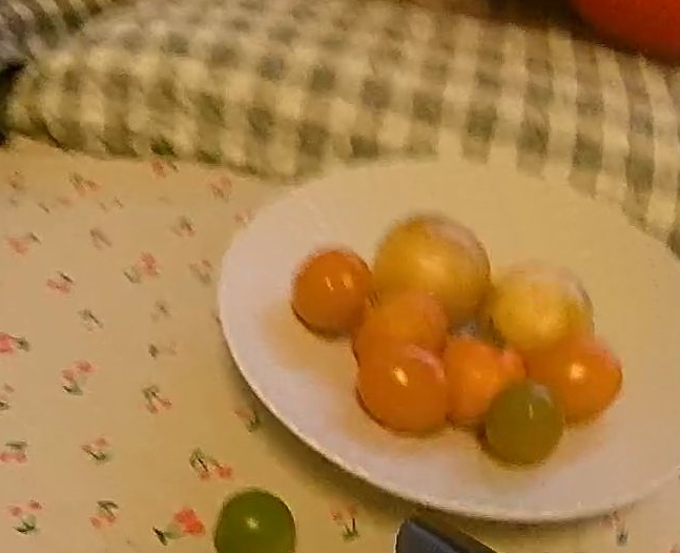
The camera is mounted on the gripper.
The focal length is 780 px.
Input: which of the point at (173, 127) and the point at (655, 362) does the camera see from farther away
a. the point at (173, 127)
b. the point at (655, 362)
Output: a
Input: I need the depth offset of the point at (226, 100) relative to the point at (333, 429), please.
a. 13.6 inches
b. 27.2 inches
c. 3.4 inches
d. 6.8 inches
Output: d
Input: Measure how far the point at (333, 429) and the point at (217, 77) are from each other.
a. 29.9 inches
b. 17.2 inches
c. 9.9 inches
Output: c
